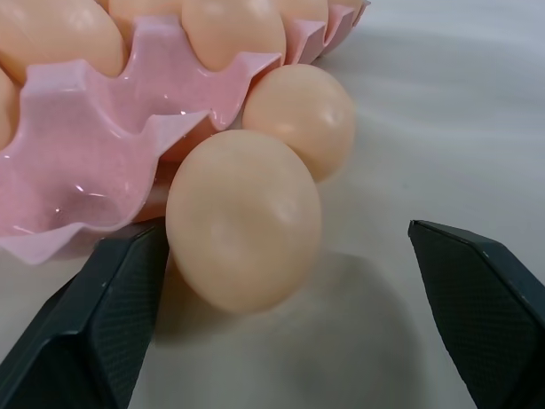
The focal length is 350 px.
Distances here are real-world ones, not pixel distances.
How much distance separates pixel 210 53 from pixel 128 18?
0.111ft

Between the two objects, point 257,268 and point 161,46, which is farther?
point 161,46

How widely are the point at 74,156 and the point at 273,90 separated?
60 millimetres

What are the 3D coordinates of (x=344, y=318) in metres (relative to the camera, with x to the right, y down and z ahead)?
(0.021, 0.034, 0.103)

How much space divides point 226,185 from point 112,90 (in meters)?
0.060

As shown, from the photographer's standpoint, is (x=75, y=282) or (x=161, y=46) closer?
(x=75, y=282)

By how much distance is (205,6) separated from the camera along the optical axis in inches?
4.40

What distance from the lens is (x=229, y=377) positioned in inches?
3.51

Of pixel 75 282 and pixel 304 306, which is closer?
pixel 75 282

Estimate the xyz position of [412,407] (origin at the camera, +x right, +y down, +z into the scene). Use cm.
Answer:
(3.5, 5.1, 8.6)

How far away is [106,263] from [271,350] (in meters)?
0.052

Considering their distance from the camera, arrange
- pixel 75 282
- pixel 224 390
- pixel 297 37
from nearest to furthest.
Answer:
pixel 75 282 → pixel 224 390 → pixel 297 37

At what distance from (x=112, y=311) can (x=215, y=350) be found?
0.134 feet

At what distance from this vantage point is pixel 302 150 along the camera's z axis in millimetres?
106

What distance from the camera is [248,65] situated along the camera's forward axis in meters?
0.109

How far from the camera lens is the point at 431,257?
0.091 metres

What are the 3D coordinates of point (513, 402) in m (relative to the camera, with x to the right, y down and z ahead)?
(0.043, 0.036, 0.062)

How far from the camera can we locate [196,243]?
0.246 ft

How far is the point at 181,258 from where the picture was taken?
78 millimetres

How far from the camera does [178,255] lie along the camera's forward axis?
7.9 centimetres

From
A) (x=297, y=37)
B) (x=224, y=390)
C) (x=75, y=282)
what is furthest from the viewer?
(x=297, y=37)

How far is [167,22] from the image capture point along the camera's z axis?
117mm

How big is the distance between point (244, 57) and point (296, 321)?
0.275 feet
